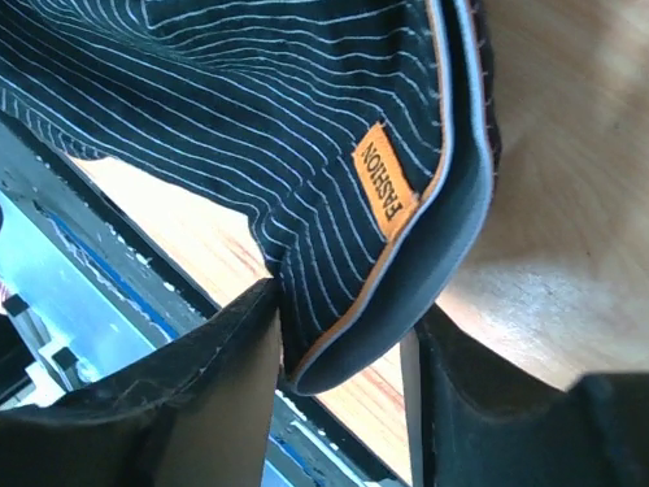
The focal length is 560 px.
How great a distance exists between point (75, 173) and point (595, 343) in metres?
0.321

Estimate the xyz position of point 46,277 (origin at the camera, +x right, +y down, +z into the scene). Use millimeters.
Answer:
(-277, 33, 576)

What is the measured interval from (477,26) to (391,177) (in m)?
0.031

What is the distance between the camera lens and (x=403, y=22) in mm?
102

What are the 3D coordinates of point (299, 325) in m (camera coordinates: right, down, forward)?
(-0.005, 0.018, 0.123)

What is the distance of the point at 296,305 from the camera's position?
12.5 centimetres

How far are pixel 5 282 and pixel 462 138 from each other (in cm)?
87.6

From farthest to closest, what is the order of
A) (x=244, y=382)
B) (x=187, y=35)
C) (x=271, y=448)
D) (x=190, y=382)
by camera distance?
(x=271, y=448) > (x=187, y=35) > (x=244, y=382) > (x=190, y=382)

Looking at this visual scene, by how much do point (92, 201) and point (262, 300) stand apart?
0.260 meters

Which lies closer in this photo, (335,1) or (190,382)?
(190,382)

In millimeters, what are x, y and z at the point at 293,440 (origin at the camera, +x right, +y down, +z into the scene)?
(-18, 118, 339)

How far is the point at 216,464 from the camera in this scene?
0.284ft

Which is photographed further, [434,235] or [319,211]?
[319,211]

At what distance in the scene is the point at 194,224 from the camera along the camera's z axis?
0.248 meters

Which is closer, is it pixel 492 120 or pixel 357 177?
pixel 492 120

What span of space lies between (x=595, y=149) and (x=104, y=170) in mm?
246

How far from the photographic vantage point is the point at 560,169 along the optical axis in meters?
0.106

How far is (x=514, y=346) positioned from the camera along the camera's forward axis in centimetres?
14.8

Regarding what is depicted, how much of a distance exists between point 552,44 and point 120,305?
1.285 feet

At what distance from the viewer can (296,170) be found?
138 mm

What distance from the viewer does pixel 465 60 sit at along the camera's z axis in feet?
0.267

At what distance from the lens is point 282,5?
0.113 m

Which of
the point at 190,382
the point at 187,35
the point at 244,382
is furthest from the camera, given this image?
the point at 187,35
